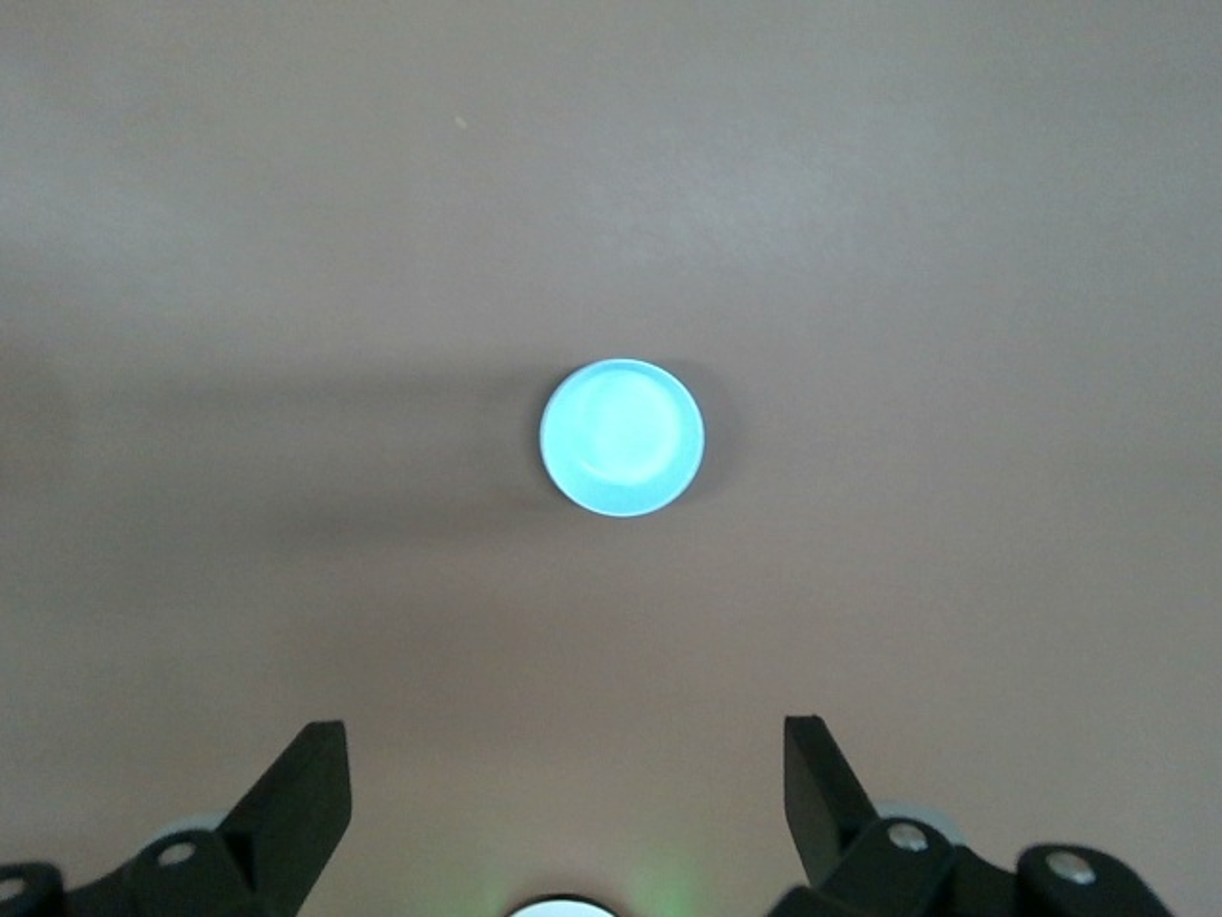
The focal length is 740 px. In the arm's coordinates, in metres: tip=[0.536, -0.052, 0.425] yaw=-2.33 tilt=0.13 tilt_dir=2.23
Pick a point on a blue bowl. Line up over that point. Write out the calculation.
Blue bowl: pixel (621, 434)
Going straight down, the gripper lands at: (606, 406)
Offset right in the image: about 0.011 m
Offset up in the image: about -0.024 m
Image right, in the arm's axes = (cos(yaw), sin(yaw)) = (cos(-2.33), sin(-2.33)) = (-0.688, -0.725)
Image up, in the arm's axes = (-sin(yaw), cos(yaw)) = (0.725, -0.688)
Move = offset right * image right + offset up * image up = 0.011 * (-0.688, -0.725) + (-0.024) * (0.725, -0.688) = (-0.025, 0.009) m
Goal = tip + move = (0.536, -0.052) + (-0.025, 0.009) = (0.511, -0.043) m
Distance to move = sqrt((-0.025)^2 + 0.009^2) = 0.027 m
Lined up before moving (within 0.02 m)? 0.027 >= 0.02, so no
